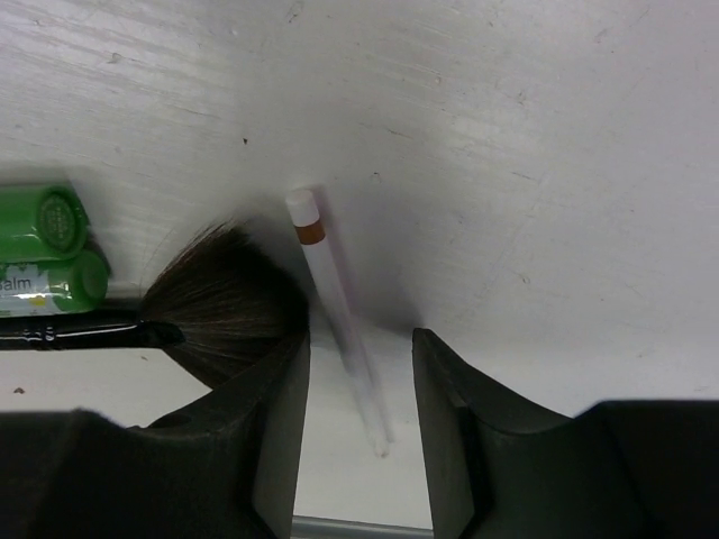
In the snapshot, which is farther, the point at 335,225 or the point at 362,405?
the point at 362,405

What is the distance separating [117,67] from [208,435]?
8.5cm

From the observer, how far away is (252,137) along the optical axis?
109 millimetres

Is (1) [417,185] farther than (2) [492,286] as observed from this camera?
No

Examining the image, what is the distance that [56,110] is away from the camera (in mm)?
103

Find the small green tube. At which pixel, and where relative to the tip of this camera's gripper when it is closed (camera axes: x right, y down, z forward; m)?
(43,249), offset (-0.078, -0.029, -0.041)

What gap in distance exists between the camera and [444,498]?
0.306 ft

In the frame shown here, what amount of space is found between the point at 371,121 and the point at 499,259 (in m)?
0.058

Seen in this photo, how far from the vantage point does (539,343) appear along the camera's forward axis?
0.517ft

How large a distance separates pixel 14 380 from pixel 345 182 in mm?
146

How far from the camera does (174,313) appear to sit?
125 millimetres

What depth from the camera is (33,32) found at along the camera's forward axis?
0.093m

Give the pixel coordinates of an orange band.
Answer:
(310,234)

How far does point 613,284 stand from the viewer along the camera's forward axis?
0.142m

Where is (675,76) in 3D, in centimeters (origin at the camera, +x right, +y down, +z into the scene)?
(7.3, -4.6, 10.3)

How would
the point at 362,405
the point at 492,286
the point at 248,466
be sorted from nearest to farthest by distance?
the point at 248,466 < the point at 492,286 < the point at 362,405

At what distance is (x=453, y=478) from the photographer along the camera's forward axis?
0.272ft

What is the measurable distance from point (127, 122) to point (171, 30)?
0.082 feet

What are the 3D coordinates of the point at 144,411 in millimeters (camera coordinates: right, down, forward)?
(-88, 56, 175)
